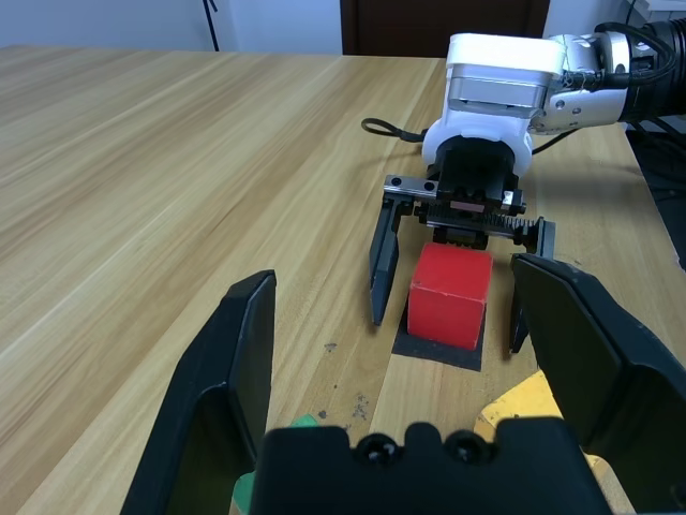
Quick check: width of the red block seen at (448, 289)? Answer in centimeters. 3.8
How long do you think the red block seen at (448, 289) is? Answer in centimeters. 5.5
